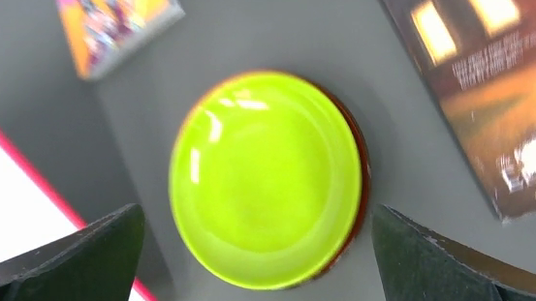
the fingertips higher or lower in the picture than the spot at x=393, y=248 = higher
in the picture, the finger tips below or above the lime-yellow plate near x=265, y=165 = below
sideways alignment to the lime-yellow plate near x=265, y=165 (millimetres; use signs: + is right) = +3
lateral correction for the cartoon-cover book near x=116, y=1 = left
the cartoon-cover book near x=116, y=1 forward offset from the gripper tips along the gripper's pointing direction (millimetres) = 273
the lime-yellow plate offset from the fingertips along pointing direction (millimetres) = 98
